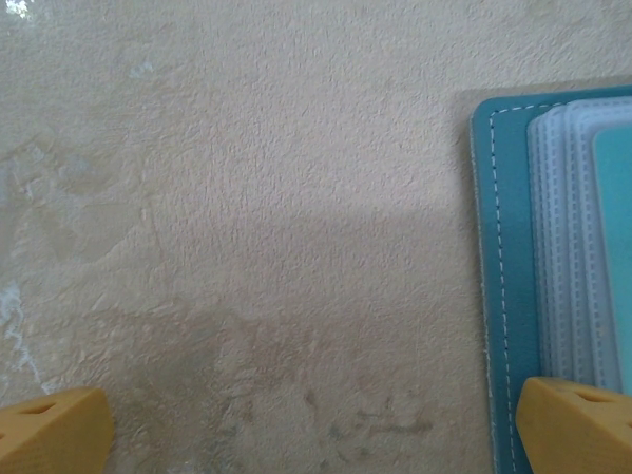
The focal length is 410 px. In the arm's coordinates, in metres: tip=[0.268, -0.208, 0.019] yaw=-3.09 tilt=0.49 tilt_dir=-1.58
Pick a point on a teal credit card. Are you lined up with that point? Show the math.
Teal credit card: pixel (620, 148)
Spot straight below the gripper: (308, 395)
Offset right in the image: about 0.065 m
Offset up in the image: about 0.056 m
Image right, in the arm's axes = (cos(yaw), sin(yaw)) = (cos(-3.09), sin(-3.09)) = (-0.999, -0.052)
Image up, in the arm's axes = (-sin(yaw), cos(yaw)) = (0.052, -0.999)
Move = offset right * image right + offset up * image up = 0.065 * (-0.999, -0.052) + 0.056 * (0.052, -0.999) = (-0.062, -0.059) m
New position = tip + move = (0.268, -0.208) + (-0.062, -0.059) = (0.206, -0.267) m
Distance to move = sqrt((-0.062)^2 + (-0.059)^2) = 0.086 m
Lined up (within 0.02 m)? 0.086 >= 0.02, so no
